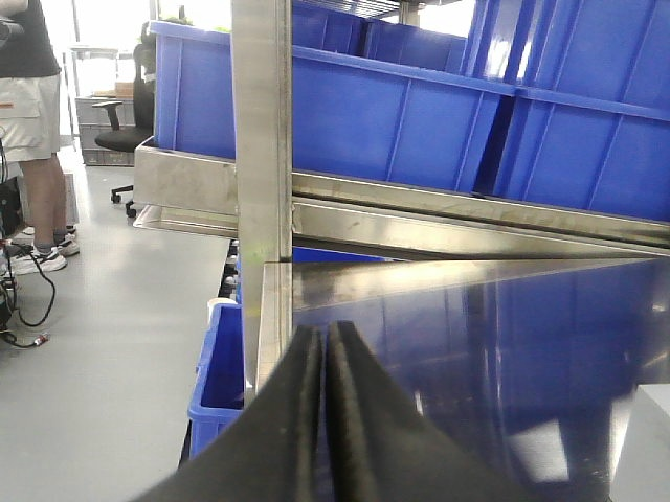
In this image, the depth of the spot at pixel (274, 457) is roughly 6.8 cm.
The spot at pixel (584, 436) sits 35.1 cm from the camera.
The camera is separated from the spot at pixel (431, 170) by 72.7 cm.
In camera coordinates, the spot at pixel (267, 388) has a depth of 8.8 cm.
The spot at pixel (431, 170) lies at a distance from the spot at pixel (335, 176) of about 14.8 cm.
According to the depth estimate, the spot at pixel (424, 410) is 37.1 cm from the camera.
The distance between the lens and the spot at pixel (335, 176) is 67.2 cm.
